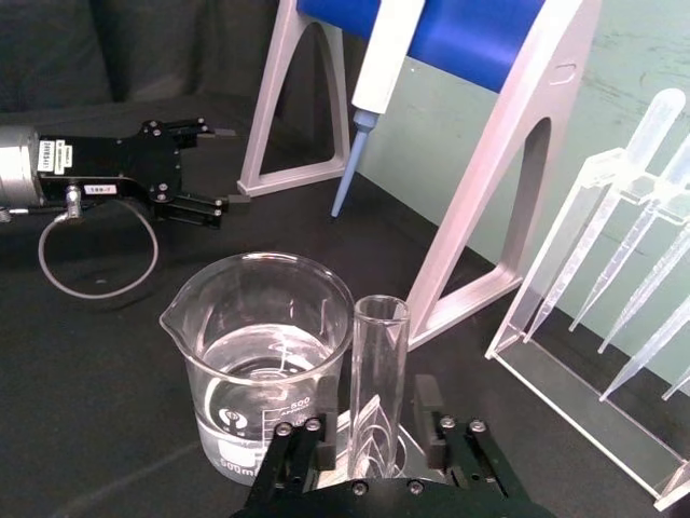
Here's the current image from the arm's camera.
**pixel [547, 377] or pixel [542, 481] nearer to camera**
Checking pixel [547, 377] against pixel [542, 481], the one with less depth is pixel [542, 481].

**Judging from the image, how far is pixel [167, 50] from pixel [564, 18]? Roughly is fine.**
Measured point to point, pixel [167, 50] and pixel [564, 18] are 0.64 m apart.

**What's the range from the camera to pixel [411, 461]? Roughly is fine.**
The distance between the camera and pixel [411, 461] comes out to 0.28 m.

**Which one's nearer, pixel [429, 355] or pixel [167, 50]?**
Looking at pixel [429, 355] and pixel [167, 50], what sits nearer the lens is pixel [429, 355].

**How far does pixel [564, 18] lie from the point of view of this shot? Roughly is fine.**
The range from the camera to pixel [564, 18] is 0.24 m.

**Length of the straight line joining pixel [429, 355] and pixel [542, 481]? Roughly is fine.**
Going straight from pixel [429, 355] to pixel [542, 481] covers 0.12 m.

